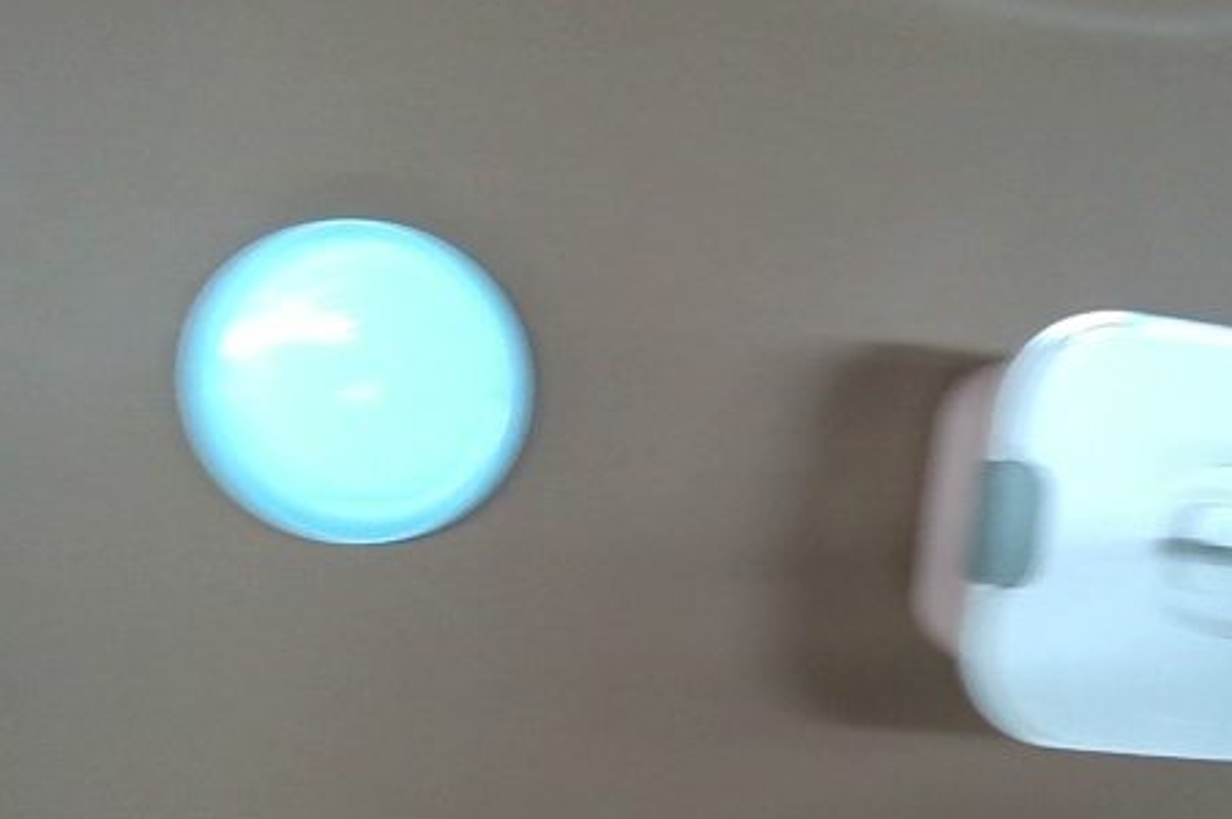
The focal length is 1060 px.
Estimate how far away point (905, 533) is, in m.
0.710
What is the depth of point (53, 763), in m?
0.614
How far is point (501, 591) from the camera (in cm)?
65.7
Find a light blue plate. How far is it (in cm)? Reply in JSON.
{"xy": [356, 386], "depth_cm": 62.0}
